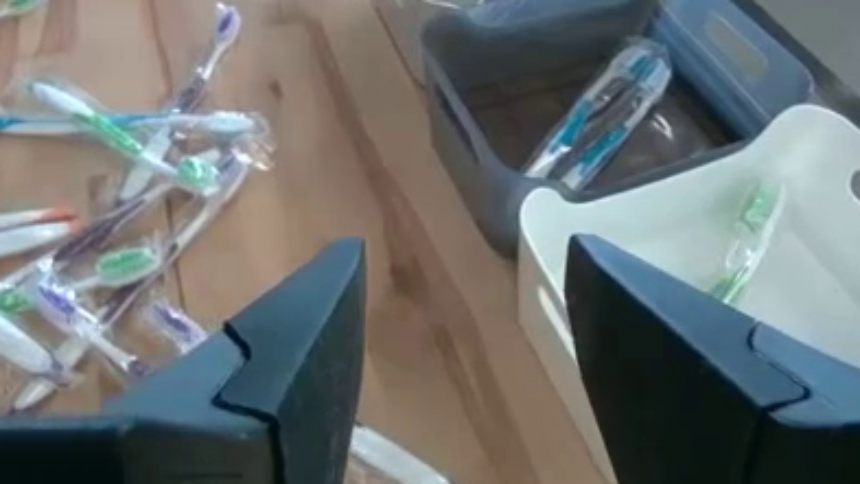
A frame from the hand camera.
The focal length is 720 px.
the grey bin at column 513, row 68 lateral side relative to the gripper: Right.
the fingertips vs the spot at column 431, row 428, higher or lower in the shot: Higher.
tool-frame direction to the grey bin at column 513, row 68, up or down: Down.
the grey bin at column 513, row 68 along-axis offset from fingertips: 37.4 cm.
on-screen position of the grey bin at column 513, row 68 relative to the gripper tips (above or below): Above.
